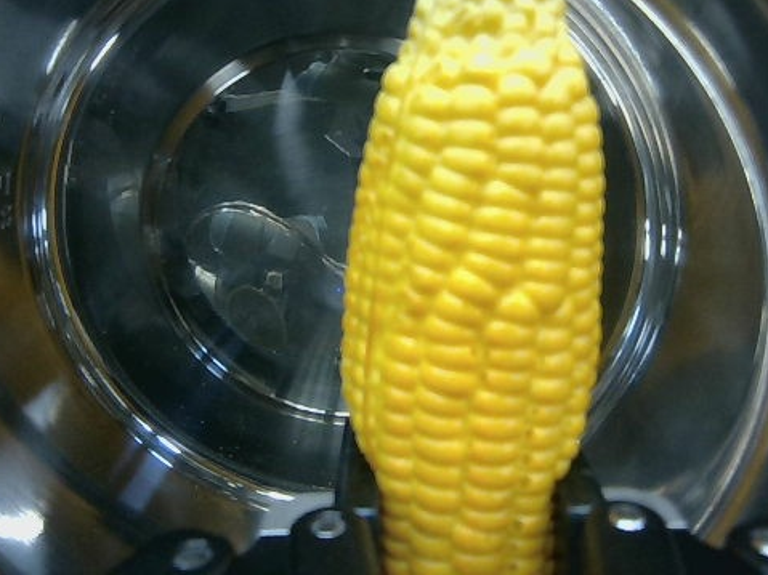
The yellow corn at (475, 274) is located 0.064 meters from the end effector's fingertips.
